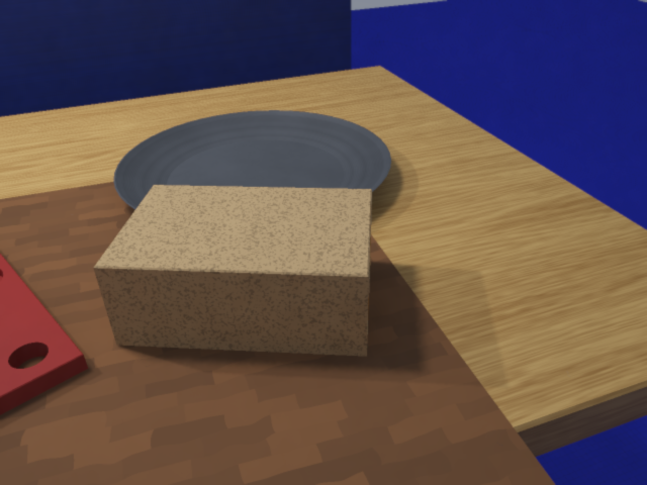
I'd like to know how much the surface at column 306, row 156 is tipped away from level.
About 0°
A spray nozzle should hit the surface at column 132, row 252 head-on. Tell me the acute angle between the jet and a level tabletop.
About 90°
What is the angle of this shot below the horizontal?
About 33°
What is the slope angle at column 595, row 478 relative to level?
About 0°
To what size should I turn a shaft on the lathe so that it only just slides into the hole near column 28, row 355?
About 0.02 metres
